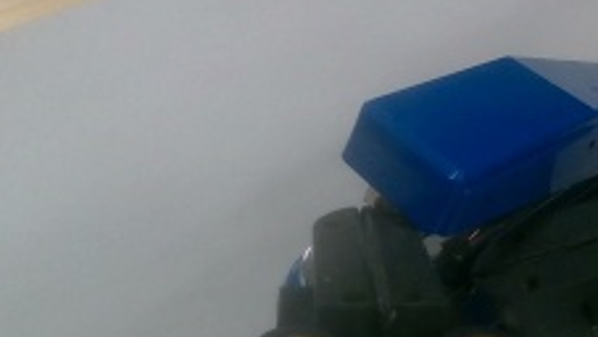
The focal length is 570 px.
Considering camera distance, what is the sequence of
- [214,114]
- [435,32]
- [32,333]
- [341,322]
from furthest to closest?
[435,32] → [214,114] → [32,333] → [341,322]

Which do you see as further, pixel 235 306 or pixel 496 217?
pixel 235 306

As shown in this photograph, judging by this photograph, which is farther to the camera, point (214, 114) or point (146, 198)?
point (214, 114)

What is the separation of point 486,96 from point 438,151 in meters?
0.019

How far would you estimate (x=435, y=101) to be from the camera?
97 millimetres

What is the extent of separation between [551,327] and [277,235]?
8.1cm

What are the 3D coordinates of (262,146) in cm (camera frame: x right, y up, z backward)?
(-1.2, 0.7, -18.8)

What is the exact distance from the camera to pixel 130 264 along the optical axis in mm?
154

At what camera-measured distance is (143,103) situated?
20.1 centimetres

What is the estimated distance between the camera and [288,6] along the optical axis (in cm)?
24.9

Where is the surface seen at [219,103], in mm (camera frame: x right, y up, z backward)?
(-28, 22, -202)

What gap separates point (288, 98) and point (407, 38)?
6.2 centimetres

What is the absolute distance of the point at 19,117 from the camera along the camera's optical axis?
0.641 ft

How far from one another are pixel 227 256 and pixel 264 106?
0.214 ft

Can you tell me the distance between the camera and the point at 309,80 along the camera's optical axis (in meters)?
0.213

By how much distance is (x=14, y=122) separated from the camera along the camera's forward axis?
0.193 metres

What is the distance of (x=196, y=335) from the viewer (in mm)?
139

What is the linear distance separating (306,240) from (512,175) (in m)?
0.079

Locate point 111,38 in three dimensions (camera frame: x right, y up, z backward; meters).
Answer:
(-0.073, 0.051, -0.229)

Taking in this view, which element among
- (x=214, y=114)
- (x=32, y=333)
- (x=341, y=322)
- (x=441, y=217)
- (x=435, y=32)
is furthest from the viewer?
(x=435, y=32)

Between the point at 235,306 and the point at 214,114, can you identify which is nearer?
the point at 235,306

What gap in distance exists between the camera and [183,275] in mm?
152

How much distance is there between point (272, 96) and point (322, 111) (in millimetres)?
19
